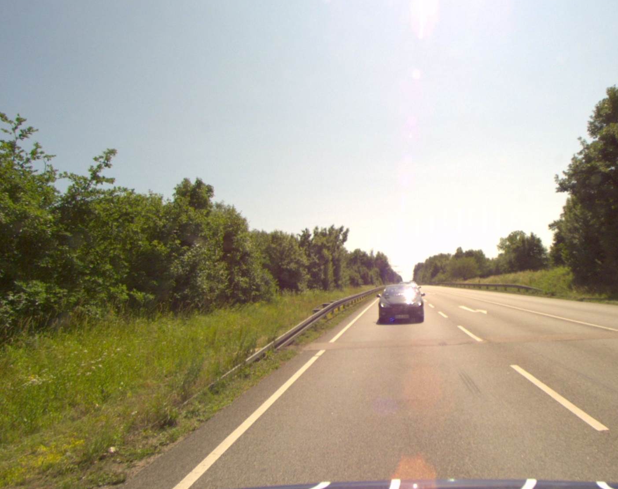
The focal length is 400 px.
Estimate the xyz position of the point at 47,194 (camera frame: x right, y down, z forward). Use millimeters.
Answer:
(-5582, -1044, 10612)

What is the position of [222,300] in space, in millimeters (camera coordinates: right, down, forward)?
(-3125, 2251, 16605)

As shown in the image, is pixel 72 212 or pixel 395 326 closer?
pixel 72 212

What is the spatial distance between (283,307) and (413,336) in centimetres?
1125

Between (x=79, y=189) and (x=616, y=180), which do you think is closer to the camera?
(x=79, y=189)

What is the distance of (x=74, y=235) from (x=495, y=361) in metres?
9.77

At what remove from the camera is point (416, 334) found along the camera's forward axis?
36.9ft

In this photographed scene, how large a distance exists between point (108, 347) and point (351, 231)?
1468 inches

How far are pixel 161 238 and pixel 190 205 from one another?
1.60 metres

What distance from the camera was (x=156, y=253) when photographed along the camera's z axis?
14.3 meters

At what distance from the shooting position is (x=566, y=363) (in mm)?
6155

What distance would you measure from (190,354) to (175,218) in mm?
6356

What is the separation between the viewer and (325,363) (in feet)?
27.1

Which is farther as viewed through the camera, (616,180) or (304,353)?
(616,180)

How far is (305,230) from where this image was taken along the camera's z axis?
3530cm

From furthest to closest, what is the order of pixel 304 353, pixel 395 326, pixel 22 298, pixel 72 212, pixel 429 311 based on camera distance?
pixel 429 311 > pixel 395 326 > pixel 72 212 > pixel 304 353 > pixel 22 298

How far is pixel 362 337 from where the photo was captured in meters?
11.5

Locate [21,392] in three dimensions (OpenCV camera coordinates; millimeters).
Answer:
(-3310, 1808, 5533)

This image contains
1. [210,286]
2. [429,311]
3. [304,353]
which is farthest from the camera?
[429,311]

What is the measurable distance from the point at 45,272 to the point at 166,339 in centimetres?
265

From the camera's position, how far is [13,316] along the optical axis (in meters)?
7.96

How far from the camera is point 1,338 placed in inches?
316

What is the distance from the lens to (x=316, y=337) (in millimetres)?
11963
